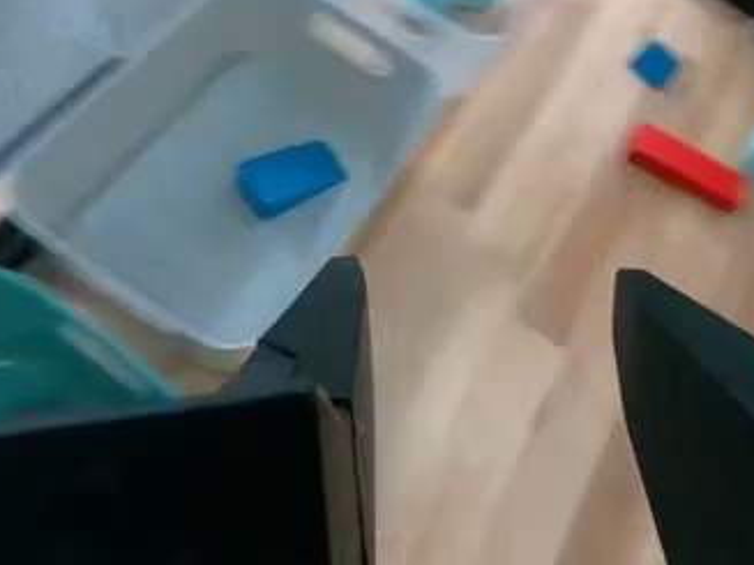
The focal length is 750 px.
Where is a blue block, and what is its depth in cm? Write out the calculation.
Pixel: (282, 178)
Edge pixels: (242, 197), (330, 152)
Span in the image = √((330 − 242)² + (197 − 152)²) = 99 px
Real span ≈ 5.9 cm
Depth = focal length × real span / span in the image = 750 × 5.9 / 99 = 44.7 cm
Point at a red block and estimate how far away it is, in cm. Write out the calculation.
Pixel: (660, 151)
Edge pixels: (630, 139), (746, 196)
Span in the image = √((746 − 630)² + (196 − 139)²) = 129 px
Real span ≈ 9.5 cm
Depth = focal length × real span / span in the image = 750 × 9.5 / 129 = 55.2 cm
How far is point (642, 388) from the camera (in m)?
0.091
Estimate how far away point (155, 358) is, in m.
0.380
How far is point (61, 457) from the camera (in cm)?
4.2
